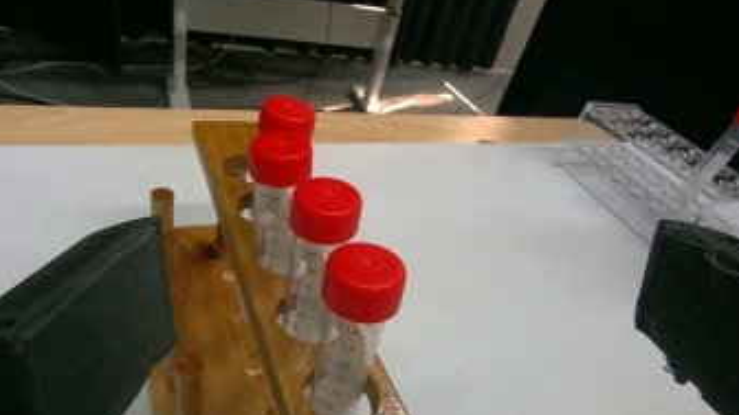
- the red cap seen at 366,273 camera depth: 0.12 m
- breadth of the red cap seen at 366,273: 0.02 m
- range the test tube seen at 328,198 to the red cap seen at 366,273: 0.03 m
